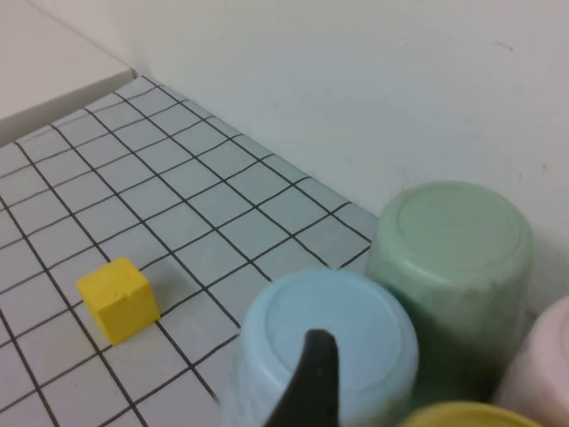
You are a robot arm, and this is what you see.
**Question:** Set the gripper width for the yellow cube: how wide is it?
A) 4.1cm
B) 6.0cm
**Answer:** A

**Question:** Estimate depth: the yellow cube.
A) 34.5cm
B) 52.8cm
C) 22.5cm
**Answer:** A

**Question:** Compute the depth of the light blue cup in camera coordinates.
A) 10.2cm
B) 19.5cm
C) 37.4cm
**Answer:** B

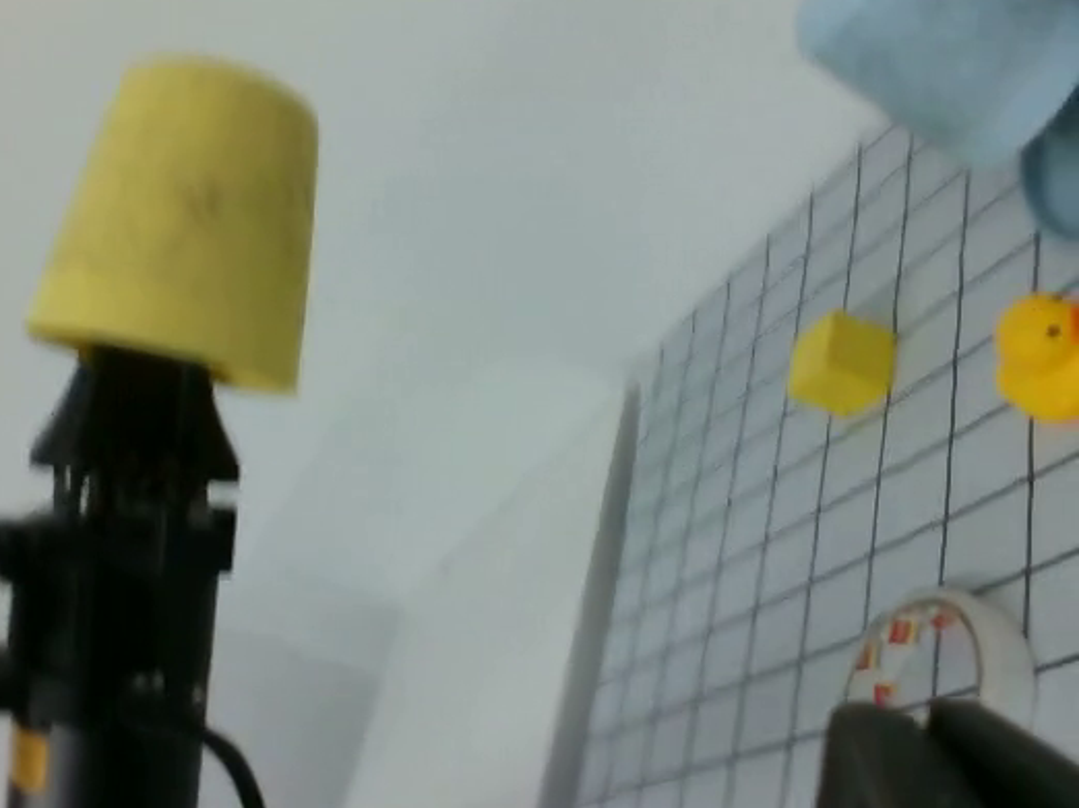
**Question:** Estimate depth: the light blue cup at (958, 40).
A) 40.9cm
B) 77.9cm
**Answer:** A

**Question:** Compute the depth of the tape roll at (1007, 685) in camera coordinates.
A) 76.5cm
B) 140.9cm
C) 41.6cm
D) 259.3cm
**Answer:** C

